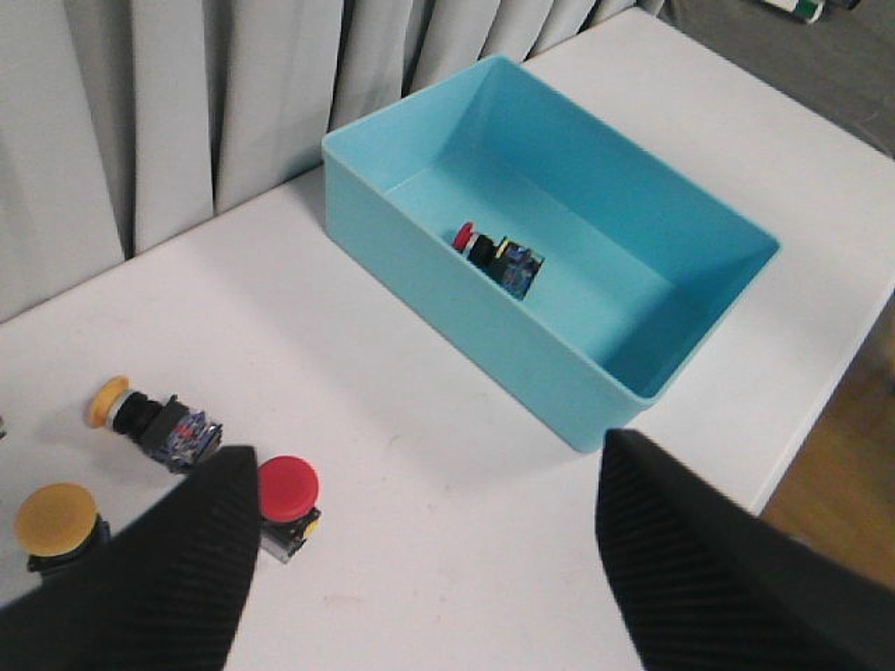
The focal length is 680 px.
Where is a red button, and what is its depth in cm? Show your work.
Location: (287, 478)
Edges: (288, 456), (288, 522)
Span in pixels = 522 − 456 = 66 px
Physical span ≈ 3.7 cm
Depth = focal length × physical span / span in pixels = 680 × 3.7 / 66 = 38.1 cm
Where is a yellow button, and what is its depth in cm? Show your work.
Location: (58, 517)
Edges: (44, 486), (67, 553)
Span in pixels = √((67 − 44)² + (553 − 486)²) = 71 px
Physical span ≈ 3.7 cm
Depth = focal length × physical span / span in pixels = 680 × 3.7 / 71 = 35.4 cm
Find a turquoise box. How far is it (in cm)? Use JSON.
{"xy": [648, 259], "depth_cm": 65.7}
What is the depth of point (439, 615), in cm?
43.5
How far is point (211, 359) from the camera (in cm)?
50.8
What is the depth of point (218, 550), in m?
0.093
